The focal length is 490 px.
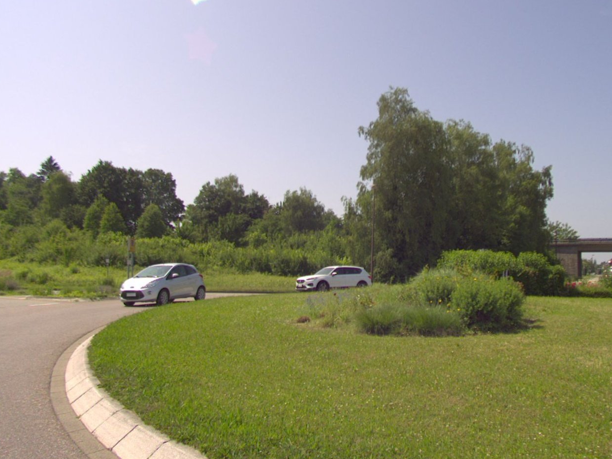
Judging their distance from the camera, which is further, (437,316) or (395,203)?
(395,203)

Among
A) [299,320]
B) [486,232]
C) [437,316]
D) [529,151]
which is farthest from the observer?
[529,151]

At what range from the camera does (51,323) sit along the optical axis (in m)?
12.3

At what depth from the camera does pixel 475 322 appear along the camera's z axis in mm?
8218

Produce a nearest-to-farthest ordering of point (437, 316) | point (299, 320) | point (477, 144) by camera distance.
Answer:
point (437, 316) < point (299, 320) < point (477, 144)

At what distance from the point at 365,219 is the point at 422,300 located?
39.0 meters

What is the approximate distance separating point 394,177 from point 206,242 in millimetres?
31573

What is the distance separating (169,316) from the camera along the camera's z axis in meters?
11.6

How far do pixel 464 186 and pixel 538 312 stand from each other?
135 feet

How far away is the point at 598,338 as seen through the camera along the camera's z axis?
295 inches

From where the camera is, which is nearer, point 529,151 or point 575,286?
point 575,286

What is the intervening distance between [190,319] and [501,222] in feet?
151

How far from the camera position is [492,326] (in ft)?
26.5

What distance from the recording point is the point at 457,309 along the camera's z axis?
27.5 feet

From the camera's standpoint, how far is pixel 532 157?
252ft

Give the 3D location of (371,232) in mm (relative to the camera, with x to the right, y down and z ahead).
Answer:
(6785, 347, 49811)

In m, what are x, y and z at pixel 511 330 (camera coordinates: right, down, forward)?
(3.55, 1.69, 8.23)

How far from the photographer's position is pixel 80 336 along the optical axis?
9906 mm

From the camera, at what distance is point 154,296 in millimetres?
17492

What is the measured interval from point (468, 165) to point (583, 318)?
47.7 metres

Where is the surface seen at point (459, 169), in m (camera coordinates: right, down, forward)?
(17.20, -6.55, 54.45)

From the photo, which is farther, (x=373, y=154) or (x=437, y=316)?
(x=373, y=154)

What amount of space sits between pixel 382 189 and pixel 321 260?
9.41 metres
